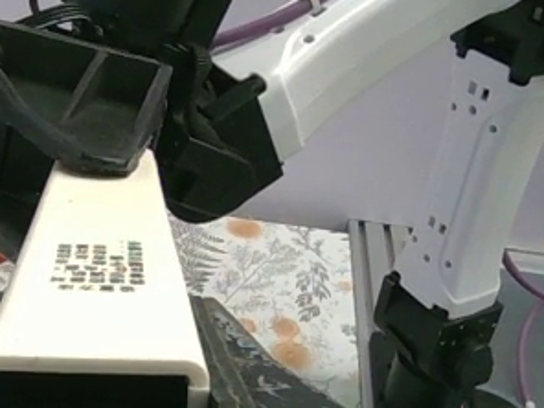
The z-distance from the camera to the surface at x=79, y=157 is 7.4 in.
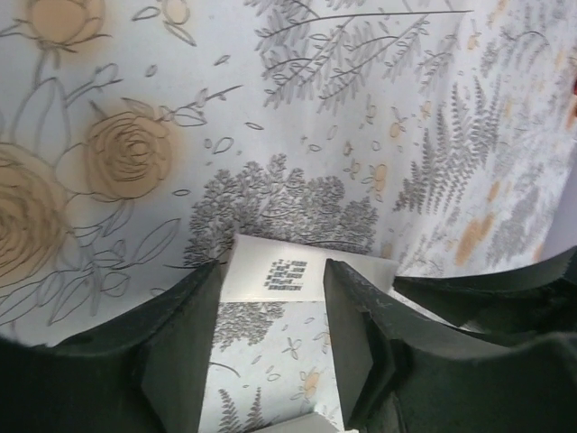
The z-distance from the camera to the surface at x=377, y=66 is 7.2 in.
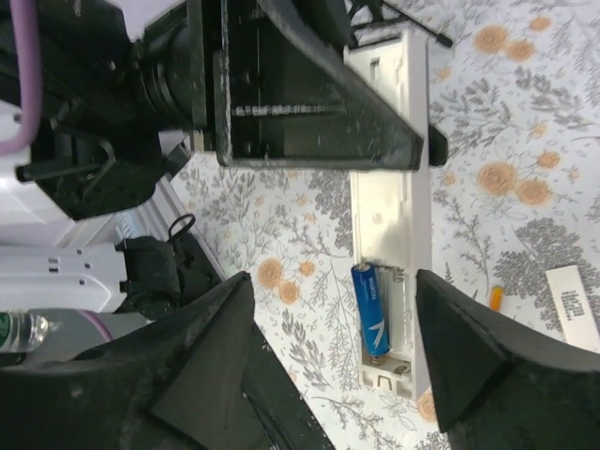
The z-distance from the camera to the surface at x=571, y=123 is 16.0 in.
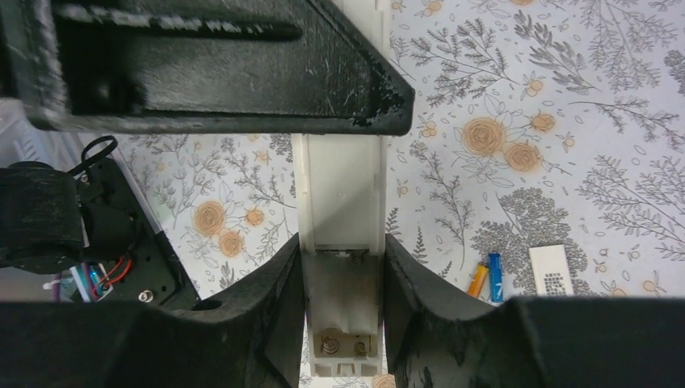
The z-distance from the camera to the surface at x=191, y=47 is 3.2 in.
